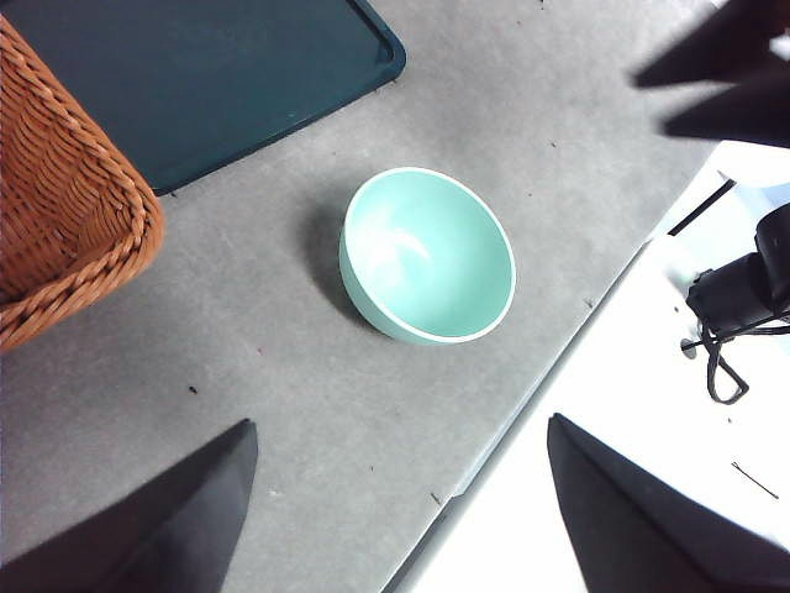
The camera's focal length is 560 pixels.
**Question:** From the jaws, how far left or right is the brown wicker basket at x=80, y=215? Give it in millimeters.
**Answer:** left 165 millimeters

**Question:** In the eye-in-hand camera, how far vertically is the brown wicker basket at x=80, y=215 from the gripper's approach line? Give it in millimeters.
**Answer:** up 10 millimeters

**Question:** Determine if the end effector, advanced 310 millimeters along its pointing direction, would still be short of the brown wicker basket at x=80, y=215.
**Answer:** no

